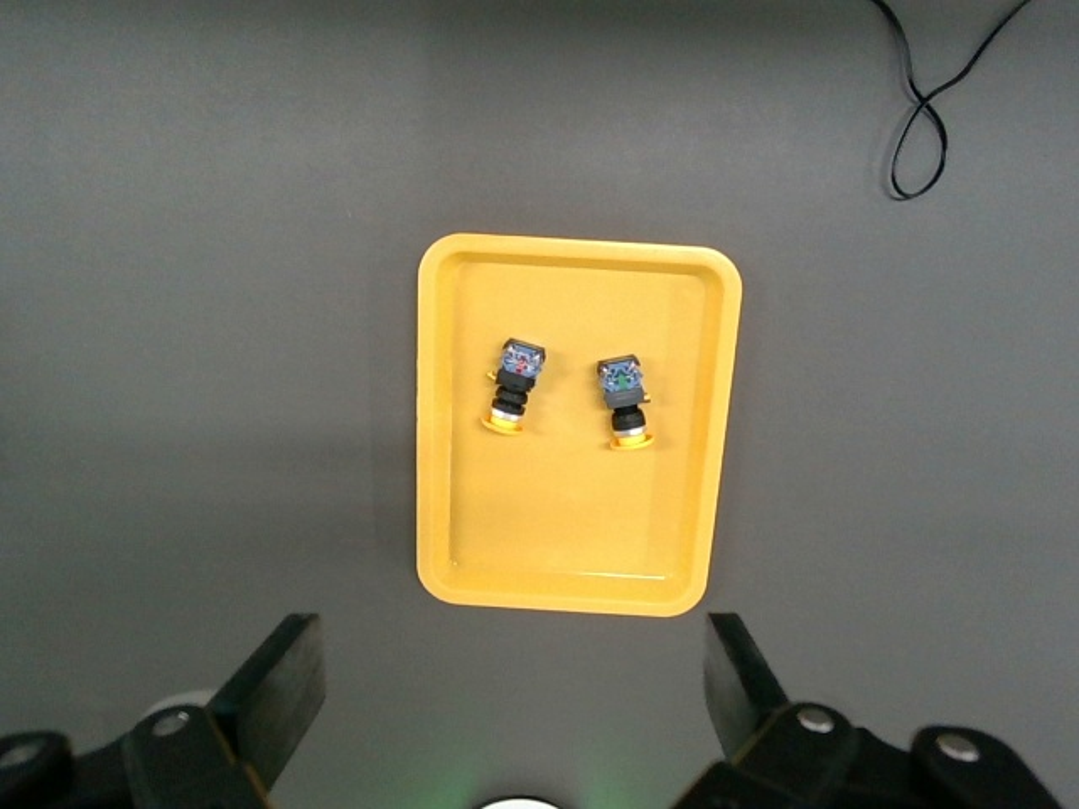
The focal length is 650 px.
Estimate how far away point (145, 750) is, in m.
0.10
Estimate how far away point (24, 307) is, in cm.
58.4
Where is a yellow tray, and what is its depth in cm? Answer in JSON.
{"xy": [542, 518], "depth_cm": 61.0}
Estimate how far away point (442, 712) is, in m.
0.67
